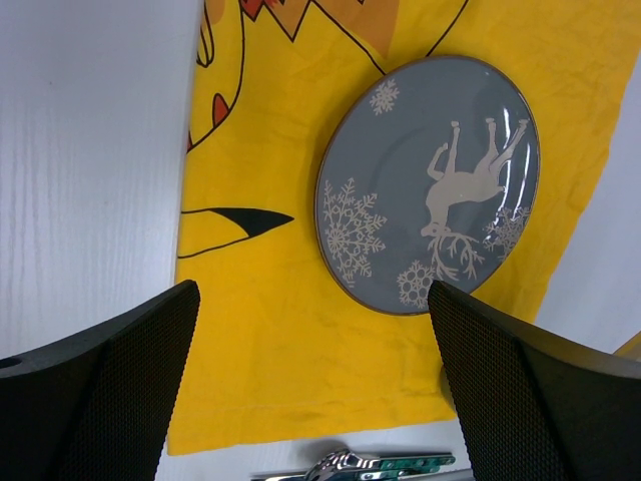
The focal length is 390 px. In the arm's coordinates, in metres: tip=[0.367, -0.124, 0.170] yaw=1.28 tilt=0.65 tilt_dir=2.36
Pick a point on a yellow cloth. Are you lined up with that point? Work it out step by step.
Yellow cloth: pixel (292, 361)
Spot straight below the gripper: (243, 207)
Offset right in the picture ≈ 0.037 m
Offset up in the picture ≈ -0.141 m
Picture right, in the arm's axes = (cos(yaw), sin(yaw)) = (cos(1.28), sin(1.28)) = (0.287, 0.958)
Picture up, in the arm's axes = (-sin(yaw), cos(yaw)) = (-0.958, 0.287)
Move = offset right × picture right + offset up × picture up = 0.037 × (0.287, 0.958) + (-0.141) × (-0.958, 0.287) = (0.146, -0.005) m
New position = tip + move = (0.367, -0.124) + (0.146, -0.005) = (0.513, -0.129) m
Distance to move = √(0.146² + (-0.005)²) = 0.146 m
Lined up (within 0.02 m)? 0.146 ≥ 0.02, so no
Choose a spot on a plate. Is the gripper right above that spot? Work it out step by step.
Plate: pixel (428, 177)
Spot straight below the gripper: (243, 207)
Offset right in the picture ≈ 0.152 m
Offset up in the picture ≈ 0.015 m
Picture right, in the arm's axes = (cos(yaw), sin(yaw)) = (cos(1.28), sin(1.28)) = (0.287, 0.958)
Picture up, in the arm's axes = (-sin(yaw), cos(yaw)) = (-0.958, 0.287)
Move = offset right × picture right + offset up × picture up = 0.152 × (0.287, 0.958) + 0.015 × (-0.958, 0.287) = (0.029, 0.150) m
New position = tip + move = (0.367, -0.124) + (0.029, 0.150) = (0.396, 0.026) m
Distance to move = √(0.029² + 0.150²) = 0.153 m
Lined up (within 0.02 m)? 0.153 ≥ 0.02, so no
